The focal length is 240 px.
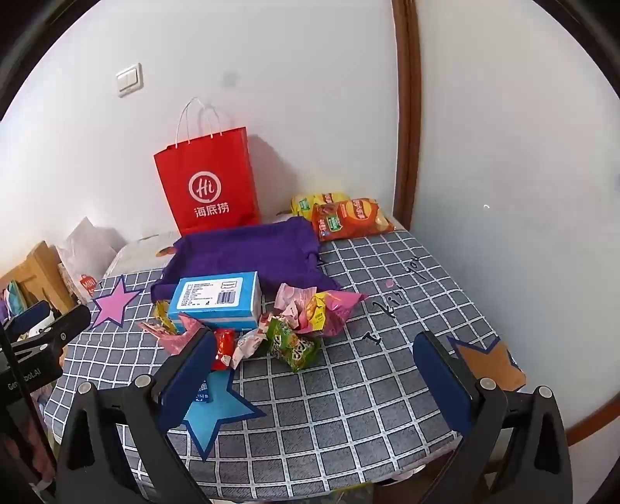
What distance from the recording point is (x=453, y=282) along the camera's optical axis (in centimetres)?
43.4

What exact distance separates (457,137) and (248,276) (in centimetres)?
58.1

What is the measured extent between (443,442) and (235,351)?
0.32 metres

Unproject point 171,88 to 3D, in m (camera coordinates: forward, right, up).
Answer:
(0.422, -0.387, 0.474)

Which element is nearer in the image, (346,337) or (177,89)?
(346,337)

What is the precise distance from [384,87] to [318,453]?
84.5 centimetres

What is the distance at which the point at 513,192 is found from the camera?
0.34 metres

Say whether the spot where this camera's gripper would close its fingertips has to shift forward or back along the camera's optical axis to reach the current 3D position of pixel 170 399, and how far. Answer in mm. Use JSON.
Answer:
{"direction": "back", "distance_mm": 68}

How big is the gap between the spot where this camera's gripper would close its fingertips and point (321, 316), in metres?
0.17

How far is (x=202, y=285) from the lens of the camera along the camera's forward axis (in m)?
0.38

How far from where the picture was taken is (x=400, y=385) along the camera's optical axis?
28.3 centimetres

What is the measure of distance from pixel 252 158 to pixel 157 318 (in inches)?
19.09

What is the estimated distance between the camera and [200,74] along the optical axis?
425 mm

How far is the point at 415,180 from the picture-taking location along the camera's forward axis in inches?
27.27

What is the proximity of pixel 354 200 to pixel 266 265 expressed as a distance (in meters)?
0.28

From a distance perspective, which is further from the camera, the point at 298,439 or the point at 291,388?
the point at 291,388

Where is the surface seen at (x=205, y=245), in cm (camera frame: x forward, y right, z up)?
(57.3, -28.2, 4.9)

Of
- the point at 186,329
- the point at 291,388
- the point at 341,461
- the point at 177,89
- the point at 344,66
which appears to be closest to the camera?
the point at 341,461

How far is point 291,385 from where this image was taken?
11.68 inches

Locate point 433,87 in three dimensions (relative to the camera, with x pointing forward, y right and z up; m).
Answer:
(0.456, 0.325, 0.483)

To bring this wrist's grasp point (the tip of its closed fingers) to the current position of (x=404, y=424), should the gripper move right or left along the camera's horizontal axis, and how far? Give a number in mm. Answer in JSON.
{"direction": "right", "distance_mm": 114}

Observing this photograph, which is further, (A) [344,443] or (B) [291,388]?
(B) [291,388]

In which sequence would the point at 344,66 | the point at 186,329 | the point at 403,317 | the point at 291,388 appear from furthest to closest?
the point at 344,66 → the point at 403,317 → the point at 186,329 → the point at 291,388

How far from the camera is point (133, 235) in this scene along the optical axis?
2.137ft

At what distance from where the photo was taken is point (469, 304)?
38.6 centimetres

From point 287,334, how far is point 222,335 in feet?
0.34

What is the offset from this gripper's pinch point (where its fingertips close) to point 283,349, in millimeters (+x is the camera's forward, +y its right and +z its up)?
(180, -44, -80)
